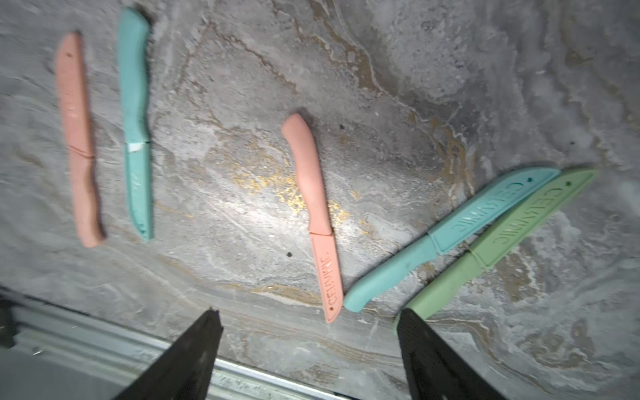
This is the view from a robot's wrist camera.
[request] A lid slides in horizontally and hides the teal knife at (134,27) only after hiding the green knife at (507,232). From which side of the image does it enter: right or left?
[reply] right
[request] If the teal knife at (134,27) tows the green knife at (507,232) behind it, which way is the pair heading in the image, left or right?
[reply] left
